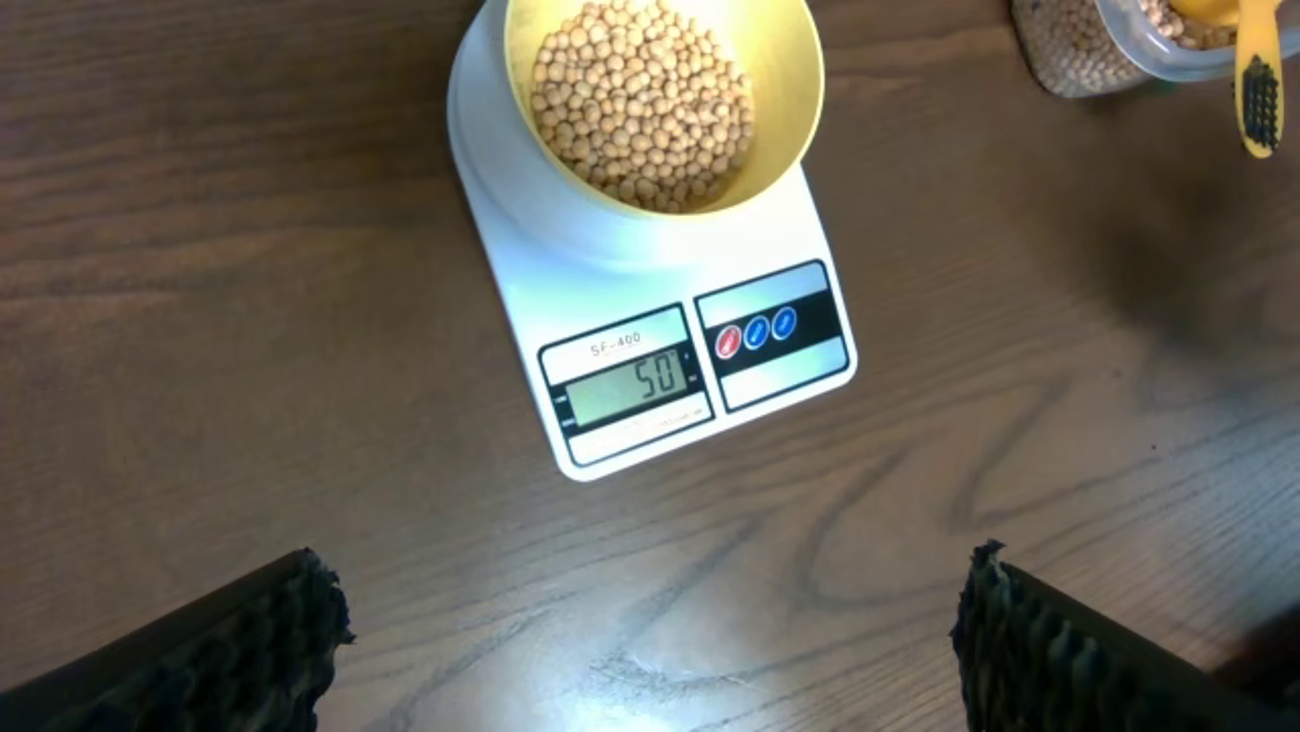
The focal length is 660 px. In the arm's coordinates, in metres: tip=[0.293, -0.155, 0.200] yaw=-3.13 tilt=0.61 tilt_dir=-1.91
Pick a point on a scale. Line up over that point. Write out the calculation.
Scale: pixel (813, 367)
Spot straight below the gripper: (542, 492)
Gap right in the picture ≈ 0.123 m
Gap up in the picture ≈ 0.059 m
Picture right, in the arm's axes = (cos(yaw), sin(yaw)) = (cos(-3.13), sin(-3.13)) = (-1.000, -0.012)
Picture up, in the arm's axes = (-sin(yaw), cos(yaw)) = (0.012, -1.000)
Move = gap right × picture right + gap up × picture up = 0.123 × (-1.000, -0.012) + 0.059 × (0.012, -1.000) = (-0.122, -0.060) m
Target = tip + move = (0.293, -0.155) + (-0.122, -0.060) = (0.171, -0.215) m
Distance to move = √((-0.122)² + (-0.060)²) = 0.136 m
Lined up before moving (within 0.02 m)? 0.136 ≥ 0.02, so no
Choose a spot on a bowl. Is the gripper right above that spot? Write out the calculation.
Bowl: pixel (787, 143)
Spot straight below the gripper: (542, 492)
Gap right in the picture ≈ 0.085 m
Gap up in the picture ≈ 0.140 m
Picture right, in the arm's axes = (cos(yaw), sin(yaw)) = (cos(-3.13), sin(-3.13)) = (-1.000, -0.012)
Picture up, in the arm's axes = (-sin(yaw), cos(yaw)) = (0.012, -1.000)
Move = gap right × picture right + gap up × picture up = 0.085 × (-1.000, -0.012) + 0.140 × (0.012, -1.000) = (-0.083, -0.141) m
Target = tip + move = (0.293, -0.155) + (-0.083, -0.141) = (0.210, -0.296) m
Distance to move = √((-0.083)² + (-0.141)²) = 0.164 m
Lined up (within 0.02 m)? 0.164 ≥ 0.02, so no
